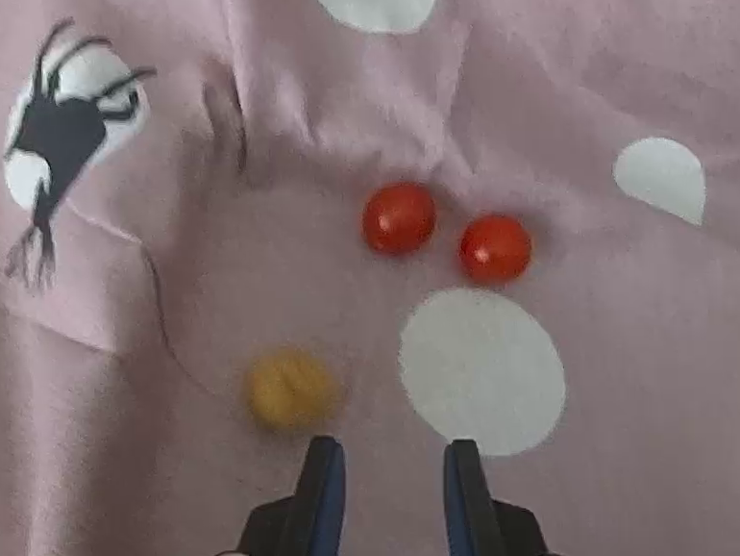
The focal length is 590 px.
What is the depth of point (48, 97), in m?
0.177
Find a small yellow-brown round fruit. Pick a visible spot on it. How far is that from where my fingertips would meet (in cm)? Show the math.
Where the fingertips would meet: pixel (402, 463), depth ≈ 13.1 cm
Small yellow-brown round fruit: pixel (293, 391), depth ≈ 17.6 cm
Ahead = object depth − fingertip depth = 17.6 − 13.1 = 4.5 cm
Right of the fingertips ≈ -3.3 cm
Down from the fingertips ≈ -1.0 cm
Total distance = √(ahead² + right² + down²) = √(4.5² + (-3.3)² + (-1.0)²) = 5.7 cm
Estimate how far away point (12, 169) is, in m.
0.178
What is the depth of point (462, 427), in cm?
20.2
